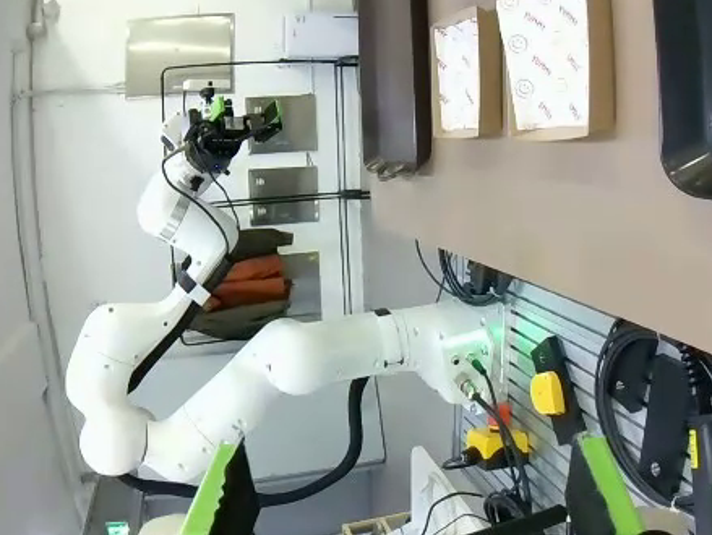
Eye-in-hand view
farthest of pixel [107, 23] and pixel [513, 2]: pixel [107, 23]
farthest of pixel [12, 73] and pixel [356, 94]: pixel [356, 94]
farthest of pixel [65, 119] and pixel [5, 342]: pixel [65, 119]
pixel [12, 200] depth (from camera) (cm): 344
